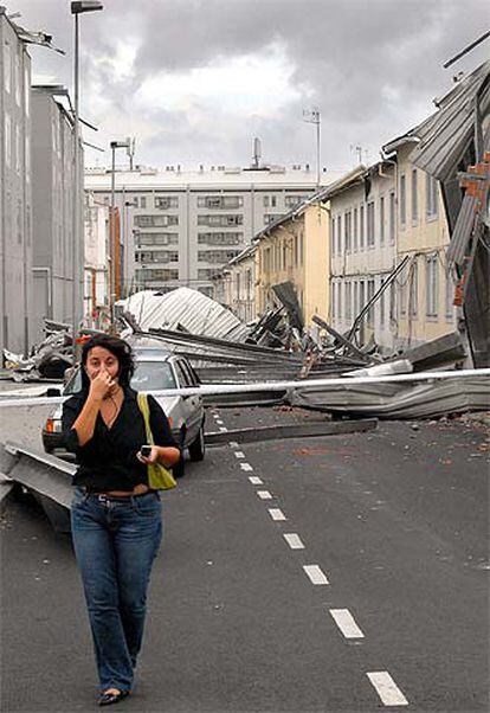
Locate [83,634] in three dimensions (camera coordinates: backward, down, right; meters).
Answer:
(-7.32, 1.64, -0.95)

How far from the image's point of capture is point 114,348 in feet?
19.2

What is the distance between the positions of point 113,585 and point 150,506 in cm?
41

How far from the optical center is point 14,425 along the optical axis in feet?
59.2

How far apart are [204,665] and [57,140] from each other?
54.9m

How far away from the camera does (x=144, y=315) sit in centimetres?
5644

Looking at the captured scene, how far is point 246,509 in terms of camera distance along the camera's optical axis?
40.8ft

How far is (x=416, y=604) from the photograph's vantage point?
26.3 ft

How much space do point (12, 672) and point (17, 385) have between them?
86.9 ft

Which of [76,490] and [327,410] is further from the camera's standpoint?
[327,410]

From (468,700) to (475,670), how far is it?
1.72ft

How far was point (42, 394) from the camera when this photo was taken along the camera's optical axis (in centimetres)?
2205

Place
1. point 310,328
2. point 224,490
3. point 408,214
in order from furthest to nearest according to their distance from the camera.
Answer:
1. point 310,328
2. point 408,214
3. point 224,490

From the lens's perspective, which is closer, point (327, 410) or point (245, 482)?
point (245, 482)

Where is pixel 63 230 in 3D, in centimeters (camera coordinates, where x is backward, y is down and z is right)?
(-6150, -624, -900)

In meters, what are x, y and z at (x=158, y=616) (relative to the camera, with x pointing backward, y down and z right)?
(-7.80, 1.63, -0.55)

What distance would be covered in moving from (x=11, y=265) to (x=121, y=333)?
454cm

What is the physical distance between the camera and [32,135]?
55.9 m

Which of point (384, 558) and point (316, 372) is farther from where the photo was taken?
point (316, 372)

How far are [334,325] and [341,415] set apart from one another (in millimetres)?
31385

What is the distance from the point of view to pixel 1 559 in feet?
31.8

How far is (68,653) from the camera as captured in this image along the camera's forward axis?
6.89 m

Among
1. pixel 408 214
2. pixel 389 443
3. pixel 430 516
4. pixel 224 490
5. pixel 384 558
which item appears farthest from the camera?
pixel 408 214
